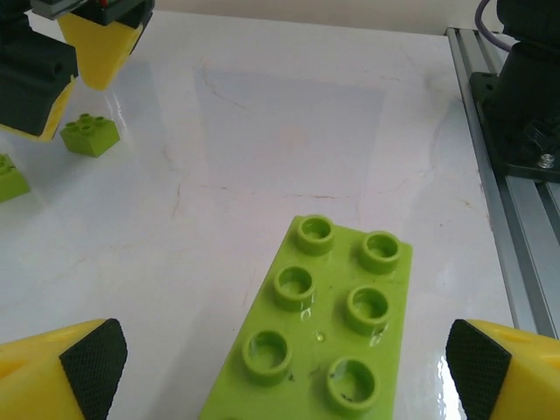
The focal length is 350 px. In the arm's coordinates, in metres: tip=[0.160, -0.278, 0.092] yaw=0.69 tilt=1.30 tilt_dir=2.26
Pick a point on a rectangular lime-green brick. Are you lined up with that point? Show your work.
Rectangular lime-green brick: pixel (319, 336)
Spot straight below the gripper: (286, 337)
Offset right in the image ≈ 0.007 m
Offset up in the image ≈ -0.011 m
Image right, in the arm's axes = (cos(yaw), sin(yaw)) = (cos(0.69), sin(0.69)) = (0.771, 0.637)
Image up, in the arm's axes = (-sin(yaw), cos(yaw)) = (-0.637, 0.771)
Move = offset right × image right + offset up × image up = 0.007 × (0.771, 0.637) + (-0.011) × (-0.637, 0.771) = (0.012, -0.004) m
Goal = tip + move = (0.160, -0.278) + (0.012, -0.004) = (0.172, -0.282) m
Length of the move = √(0.012² + (-0.004)²) = 0.013 m
Lined up (within 0.02 m)? 0.013 < 0.02, so yes
